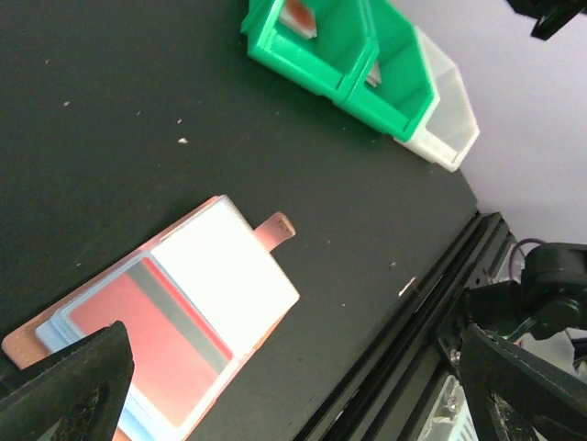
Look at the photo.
In this picture, how far from the camera is the surface at (x=539, y=221)? (Unit: millimeters) No need to be exact.
approx. 650 mm
Am I right that the surface at (x=4, y=73) is closer to the camera than the surface at (x=559, y=36), or not?
yep
Estimate how far from the lens the surface at (x=9, y=157) is. (Unit: millimeters) No need to be exact.
approx. 203 mm
The surface at (x=539, y=221) to the surface at (x=376, y=305), how far? (Unit: millimeters) No need to be exact.
approx. 475 mm
Which is further off, the surface at (x=376, y=305) or the surface at (x=100, y=45)?
the surface at (x=376, y=305)
Depth to the surface at (x=564, y=387), please. (Unit: millimeters) No need to be exact.
approx. 64 mm
How distant is the surface at (x=100, y=45) from the surface at (x=4, y=73)? (Unit: millimeters) No need to be exact.
approx. 72 mm
